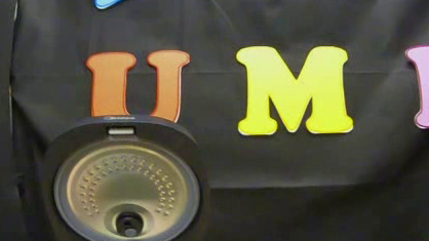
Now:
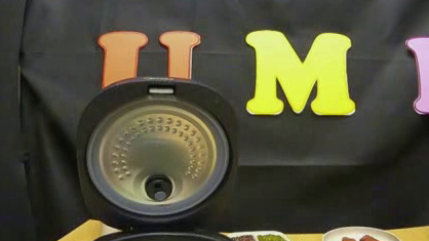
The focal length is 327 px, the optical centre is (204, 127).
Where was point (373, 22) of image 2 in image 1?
[370, 32]
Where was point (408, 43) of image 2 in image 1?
[408, 53]
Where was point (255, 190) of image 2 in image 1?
[247, 214]
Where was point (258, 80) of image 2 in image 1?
[249, 99]
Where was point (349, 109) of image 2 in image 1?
[347, 126]
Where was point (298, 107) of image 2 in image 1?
[292, 126]
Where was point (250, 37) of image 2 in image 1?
[241, 54]
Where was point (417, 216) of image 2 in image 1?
[420, 235]
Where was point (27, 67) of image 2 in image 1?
[17, 90]
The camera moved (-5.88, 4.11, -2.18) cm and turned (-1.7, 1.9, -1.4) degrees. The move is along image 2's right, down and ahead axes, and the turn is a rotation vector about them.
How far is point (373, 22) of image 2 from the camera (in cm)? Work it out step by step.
In image 1: (370, 32)
Lens distortion: too large to triangulate
Depth ≈ 97.3 cm
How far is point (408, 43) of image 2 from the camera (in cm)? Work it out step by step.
In image 1: (408, 53)
Lens distortion: too large to triangulate
Depth ≈ 93.8 cm
